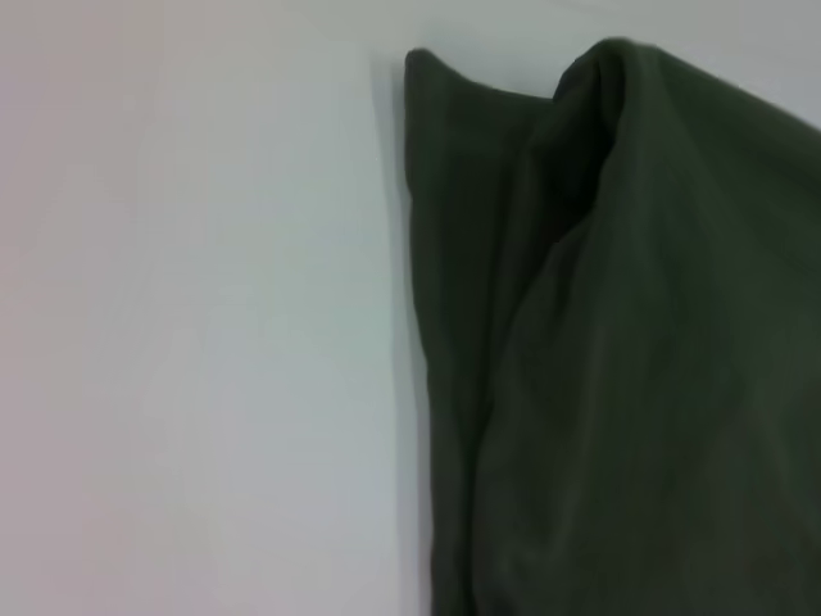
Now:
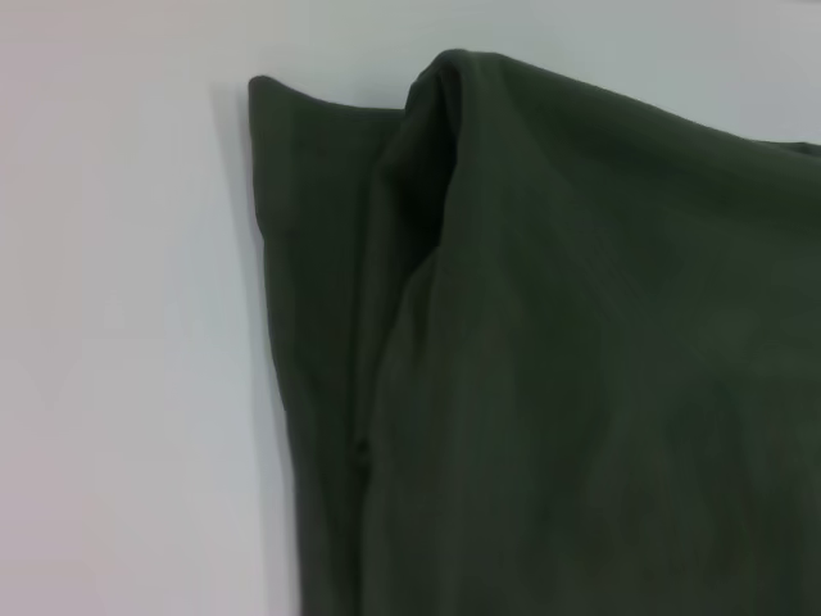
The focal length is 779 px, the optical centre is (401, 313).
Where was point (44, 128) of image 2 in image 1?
[282, 92]
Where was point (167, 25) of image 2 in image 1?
[397, 19]
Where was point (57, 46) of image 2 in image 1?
[300, 20]
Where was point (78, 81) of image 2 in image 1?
[315, 55]
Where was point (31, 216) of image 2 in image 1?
[263, 168]
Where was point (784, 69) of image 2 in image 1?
out of view
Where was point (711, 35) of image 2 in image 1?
out of view
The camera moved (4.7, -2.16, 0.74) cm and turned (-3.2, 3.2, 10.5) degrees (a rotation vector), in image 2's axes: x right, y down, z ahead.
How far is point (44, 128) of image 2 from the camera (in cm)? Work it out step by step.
Same point in image 1: (282, 92)
Lens distortion: small
Without the rotation = (282, 92) rotated by (3.2, -3.2, -10.5) degrees = (191, 72)
Disparity in x = 191 - 44 = 147 px
Pixels from centre = 191 - 401 = -210 px
Depth = (focal length · move right - pixels from centre · move ahead) / disparity = (779 · 4.7 - (-210) · 0.74) / 147 = (3661.3 - (-155.4)) / 147 = 3816.7 / 147 = 26.0 cm
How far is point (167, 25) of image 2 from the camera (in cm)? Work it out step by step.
Same point in image 1: (397, 19)
Lens distortion: small
Without the rotation = (397, 19) rotated by (3.2, -3.2, -10.5) degrees = (294, -23)
Disparity in x = 294 - 167 = 127 px
Pixels from centre = 294 - 401 = -107 px
Depth = (focal length · move right - pixels from centre · move ahead) / disparity = (779 · 4.7 - (-107) · 0.74) / 127 = (3661.3 - (-79.18)) / 127 = 3740.48 / 127 = 29.5 cm
